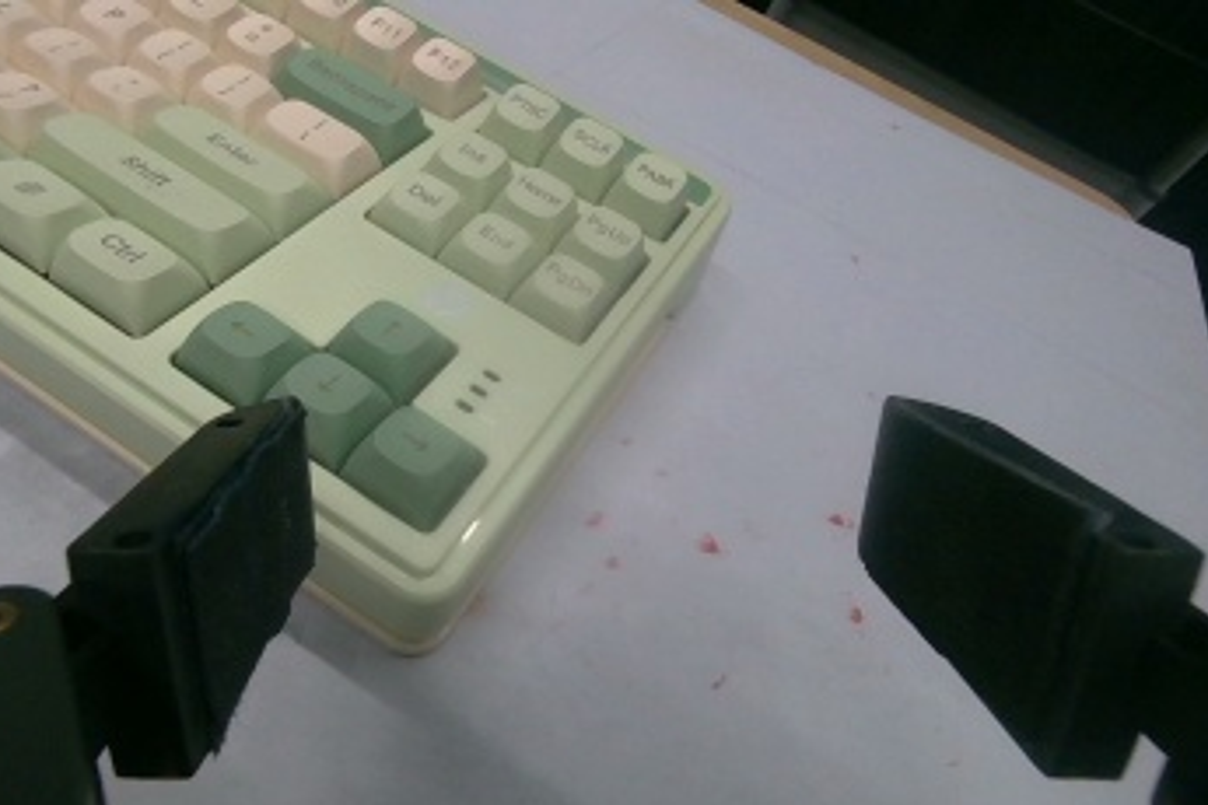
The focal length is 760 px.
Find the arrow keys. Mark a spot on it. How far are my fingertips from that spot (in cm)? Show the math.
Where the fingertips would meet: at (587, 464), depth: about 11.2 cm
Arrow keys: at (351, 393), depth: about 13.4 cm
Forward = object depth - fingertip depth = 13.4 - 11.2 = 2.2 cm
Right of the fingertips: about -4.0 cm
Down from the fingertips: about -1.1 cm
Distance = sqrt(forward^2 + right^2 + down^2) = sqrt(2.2^2 + (-4.0)^2 + (-1.1)^2) = 4.7 cm
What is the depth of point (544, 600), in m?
0.15
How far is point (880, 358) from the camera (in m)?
0.24
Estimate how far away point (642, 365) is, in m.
0.20
